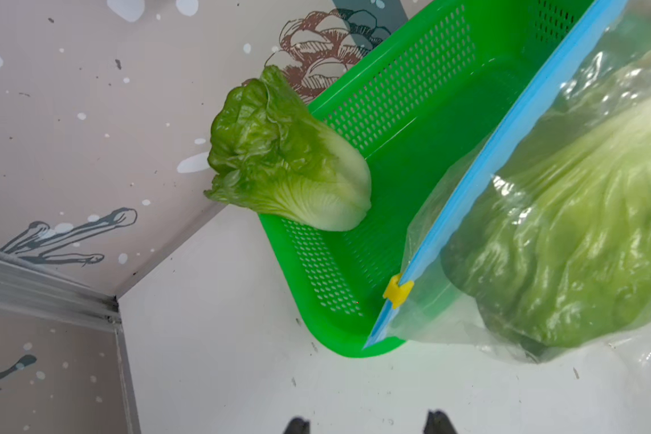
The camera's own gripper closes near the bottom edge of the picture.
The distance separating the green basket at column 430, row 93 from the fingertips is 437 mm.
